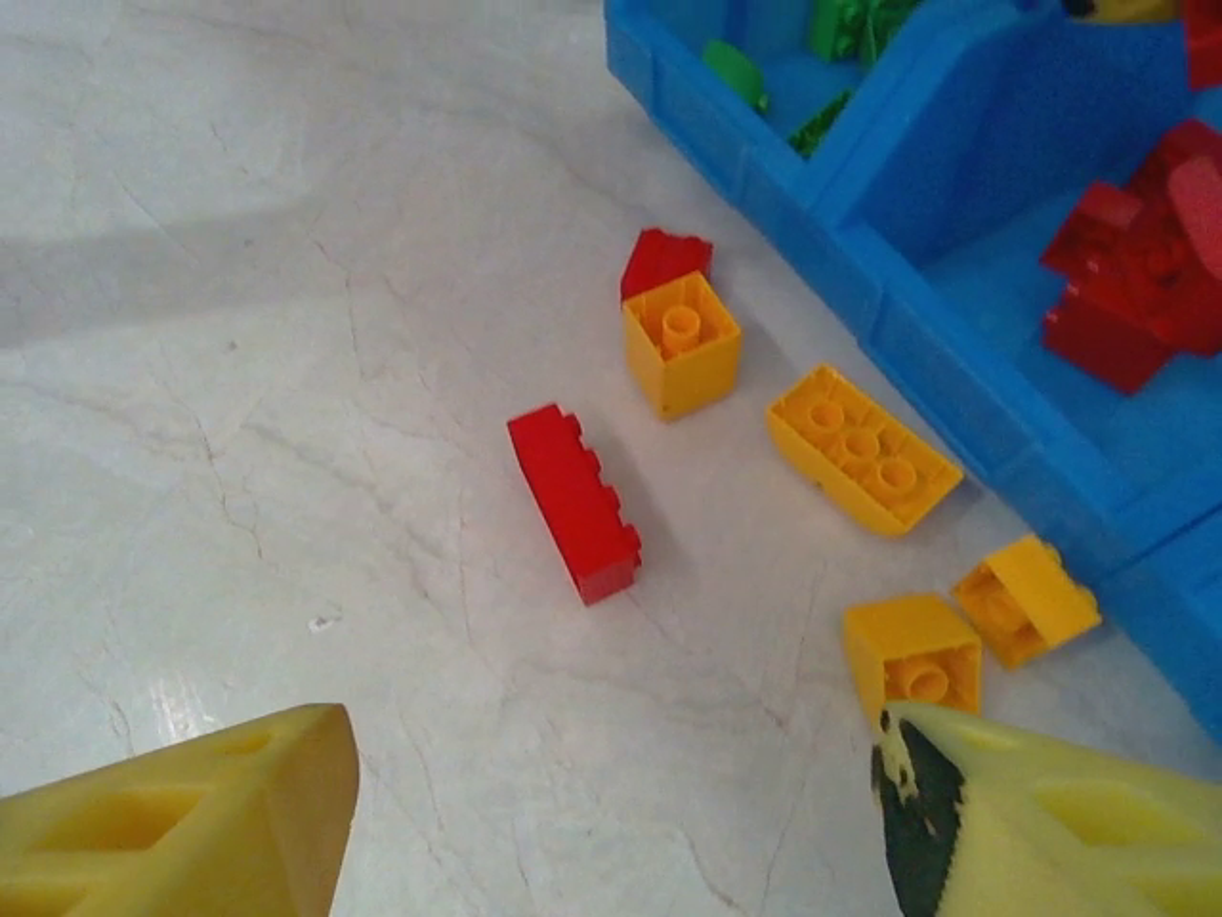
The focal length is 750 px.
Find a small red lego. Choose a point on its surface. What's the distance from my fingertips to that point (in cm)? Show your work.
Where the fingertips would meet: at (614, 744), depth ≈ 9.3 cm
Small red lego: at (600, 549), depth ≈ 24.0 cm
Forward = object depth − fingertip depth = 24.0 − 9.3 = 14.7 cm
Right of the fingertips ≈ -0.2 cm
Down from the fingertips ≈ -0.7 cm
Straight-line distance = √(forward² + right² + down²) = √(14.7² + (-0.2)² + (-0.7)²) = 14.7 cm
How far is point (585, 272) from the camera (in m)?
0.334
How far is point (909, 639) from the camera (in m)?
0.227
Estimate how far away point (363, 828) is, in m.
0.232
